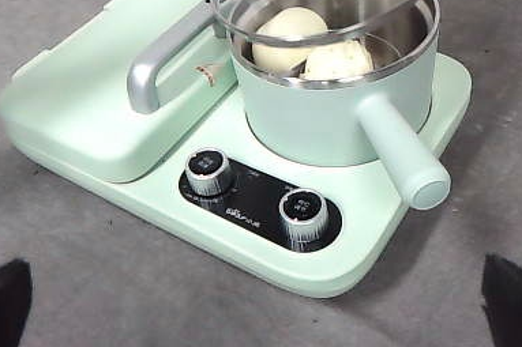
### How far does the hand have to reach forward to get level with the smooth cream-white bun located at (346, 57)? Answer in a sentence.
The approach depth from the fingertips to the smooth cream-white bun located at (346, 57) is about 31.2 centimeters.

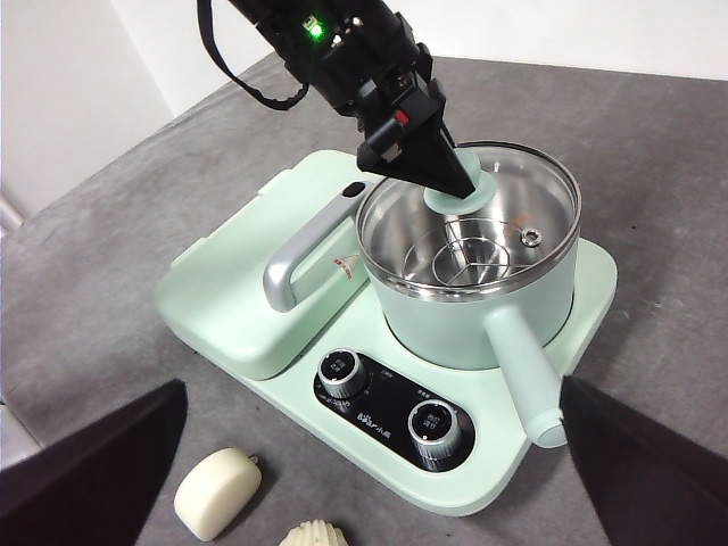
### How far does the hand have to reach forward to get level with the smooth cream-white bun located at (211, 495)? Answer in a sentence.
The approach depth from the fingertips to the smooth cream-white bun located at (211, 495) is about 18.8 centimeters.

